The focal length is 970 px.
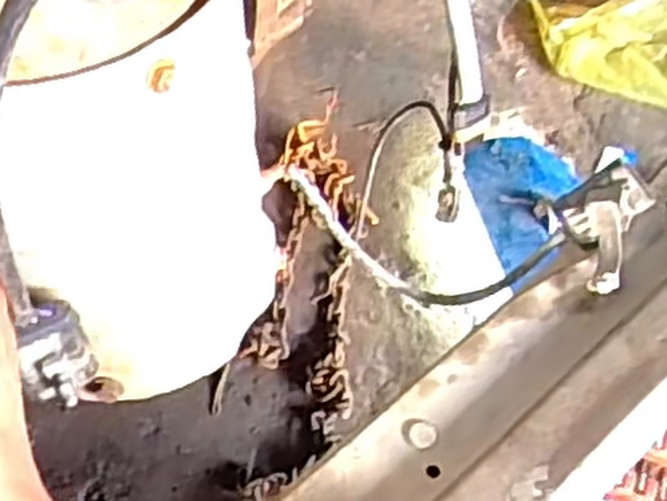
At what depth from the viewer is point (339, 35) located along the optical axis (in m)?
1.26

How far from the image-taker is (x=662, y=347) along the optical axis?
47.3 centimetres

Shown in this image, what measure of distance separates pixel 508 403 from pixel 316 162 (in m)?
0.68

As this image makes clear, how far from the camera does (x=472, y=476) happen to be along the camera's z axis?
1.443 ft

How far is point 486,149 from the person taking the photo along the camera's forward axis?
1.12 metres

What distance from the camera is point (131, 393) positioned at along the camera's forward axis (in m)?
0.42

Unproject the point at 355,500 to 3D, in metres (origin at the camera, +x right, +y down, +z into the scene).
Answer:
(0.010, 0.117, 0.450)

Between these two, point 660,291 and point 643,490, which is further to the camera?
point 643,490

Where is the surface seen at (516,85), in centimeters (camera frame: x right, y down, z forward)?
(22.7, -20.5, 120.0)

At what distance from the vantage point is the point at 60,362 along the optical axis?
38.5cm

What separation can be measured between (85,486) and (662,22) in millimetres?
890

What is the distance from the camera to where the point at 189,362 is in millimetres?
440

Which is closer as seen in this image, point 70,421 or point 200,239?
point 200,239

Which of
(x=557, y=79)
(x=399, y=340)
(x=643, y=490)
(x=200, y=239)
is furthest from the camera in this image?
(x=557, y=79)

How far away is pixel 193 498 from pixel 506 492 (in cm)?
57.5

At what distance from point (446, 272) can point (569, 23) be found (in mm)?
402

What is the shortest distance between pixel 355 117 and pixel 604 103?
0.31 metres

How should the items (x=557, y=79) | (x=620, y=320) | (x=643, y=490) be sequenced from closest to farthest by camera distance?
1. (x=620, y=320)
2. (x=643, y=490)
3. (x=557, y=79)

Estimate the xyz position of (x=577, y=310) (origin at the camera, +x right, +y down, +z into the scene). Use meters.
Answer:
(0.129, 0.032, 0.508)

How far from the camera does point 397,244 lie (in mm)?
1082

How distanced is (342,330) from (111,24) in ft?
2.45

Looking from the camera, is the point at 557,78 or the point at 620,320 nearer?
the point at 620,320

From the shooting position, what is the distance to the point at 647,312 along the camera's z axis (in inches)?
19.40
